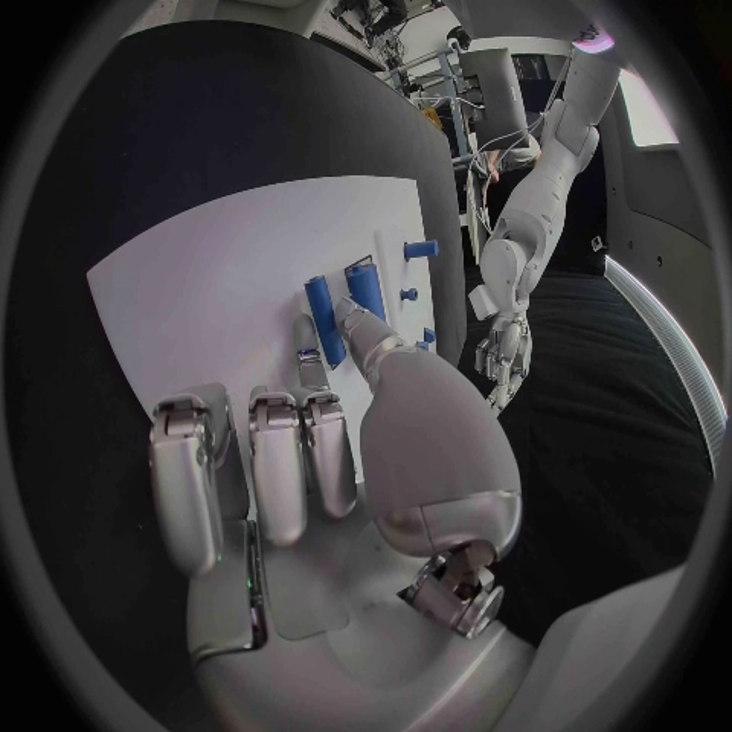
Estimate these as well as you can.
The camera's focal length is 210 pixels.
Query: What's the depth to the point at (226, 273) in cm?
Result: 9.9 cm.
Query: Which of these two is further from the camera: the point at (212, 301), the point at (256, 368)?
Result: The point at (256, 368).
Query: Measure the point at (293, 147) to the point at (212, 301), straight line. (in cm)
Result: 11.3 cm.
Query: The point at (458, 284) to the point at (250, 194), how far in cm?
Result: 58.7 cm.
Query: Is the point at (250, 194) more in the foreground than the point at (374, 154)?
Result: Yep.
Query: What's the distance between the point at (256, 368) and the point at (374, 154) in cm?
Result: 23.0 cm.
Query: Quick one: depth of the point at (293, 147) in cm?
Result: 12.0 cm.
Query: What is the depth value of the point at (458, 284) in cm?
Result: 55.5 cm.
